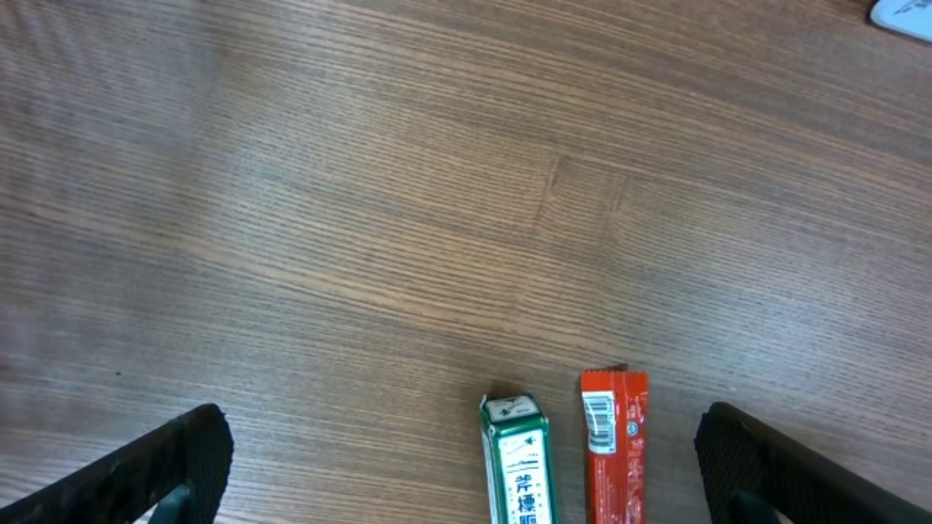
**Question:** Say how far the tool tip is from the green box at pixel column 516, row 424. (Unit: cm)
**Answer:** 13.7 cm

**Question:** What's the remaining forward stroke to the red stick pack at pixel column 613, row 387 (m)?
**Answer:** 0.123 m

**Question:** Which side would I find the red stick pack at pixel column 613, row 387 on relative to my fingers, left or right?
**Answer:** Right

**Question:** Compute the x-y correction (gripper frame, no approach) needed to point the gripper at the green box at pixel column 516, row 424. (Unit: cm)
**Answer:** Right 2.4 cm; down 9.4 cm

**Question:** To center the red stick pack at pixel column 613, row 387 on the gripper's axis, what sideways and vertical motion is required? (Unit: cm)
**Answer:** Right 7.7 cm; down 9.5 cm

